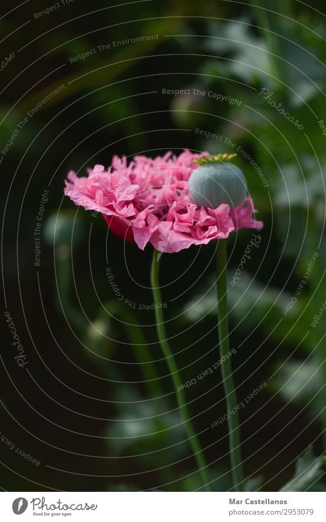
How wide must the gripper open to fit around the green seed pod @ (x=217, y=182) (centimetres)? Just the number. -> 3.1
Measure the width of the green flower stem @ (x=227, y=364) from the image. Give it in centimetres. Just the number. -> 0.4
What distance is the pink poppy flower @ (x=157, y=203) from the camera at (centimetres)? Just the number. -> 54.7
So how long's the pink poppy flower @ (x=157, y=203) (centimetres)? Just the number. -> 11.1
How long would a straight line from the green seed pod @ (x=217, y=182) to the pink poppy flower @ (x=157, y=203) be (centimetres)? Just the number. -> 3.8
